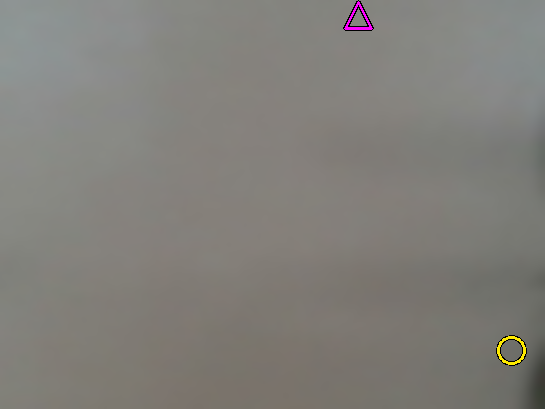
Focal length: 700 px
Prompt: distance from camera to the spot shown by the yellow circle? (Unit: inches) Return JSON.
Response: {"value_in": 20.4}

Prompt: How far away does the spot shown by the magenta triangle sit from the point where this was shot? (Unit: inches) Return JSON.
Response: {"value_in": 18.6}

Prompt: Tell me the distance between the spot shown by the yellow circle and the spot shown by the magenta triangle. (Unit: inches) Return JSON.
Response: {"value_in": 10.5}

